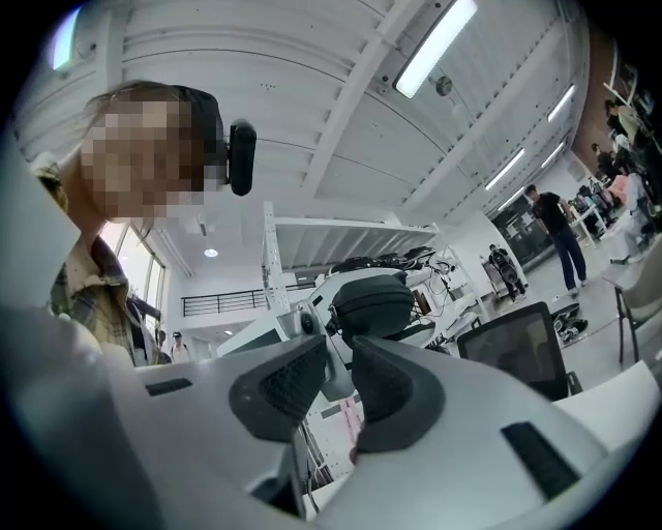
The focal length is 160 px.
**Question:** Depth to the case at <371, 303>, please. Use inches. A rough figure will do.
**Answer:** 4 in

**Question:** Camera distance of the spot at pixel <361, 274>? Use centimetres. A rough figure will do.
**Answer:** 17 cm

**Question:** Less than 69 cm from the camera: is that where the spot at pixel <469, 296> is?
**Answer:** no

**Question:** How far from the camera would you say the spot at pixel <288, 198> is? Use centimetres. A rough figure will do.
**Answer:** 203 cm

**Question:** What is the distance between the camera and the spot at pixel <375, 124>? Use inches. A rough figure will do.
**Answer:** 56 in

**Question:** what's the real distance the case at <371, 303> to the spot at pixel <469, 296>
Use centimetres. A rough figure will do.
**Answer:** 199 cm

